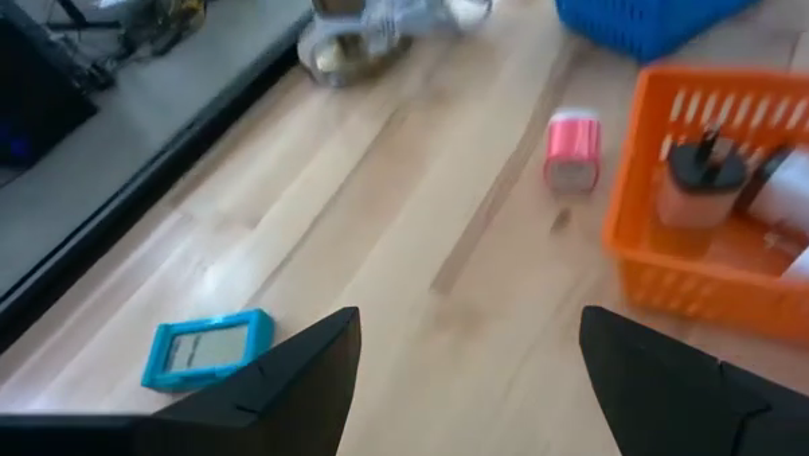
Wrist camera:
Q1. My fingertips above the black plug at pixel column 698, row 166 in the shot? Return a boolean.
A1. False

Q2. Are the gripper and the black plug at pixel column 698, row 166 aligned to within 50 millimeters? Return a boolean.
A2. False

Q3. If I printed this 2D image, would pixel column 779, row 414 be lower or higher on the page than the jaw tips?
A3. Lower

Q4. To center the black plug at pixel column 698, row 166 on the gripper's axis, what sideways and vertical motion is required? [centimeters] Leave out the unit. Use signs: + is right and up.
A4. [10.9, 2.3]

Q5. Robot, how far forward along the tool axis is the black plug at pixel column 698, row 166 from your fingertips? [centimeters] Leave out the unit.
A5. 10.0

